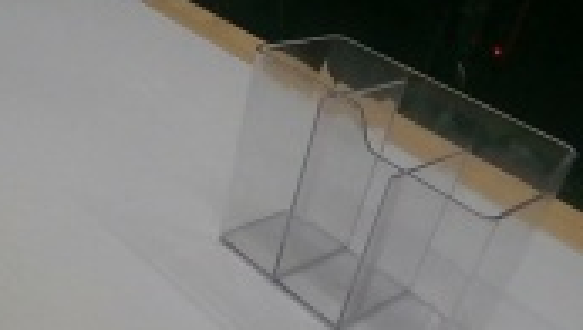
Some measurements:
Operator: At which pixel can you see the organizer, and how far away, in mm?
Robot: (389, 203), 296 millimeters
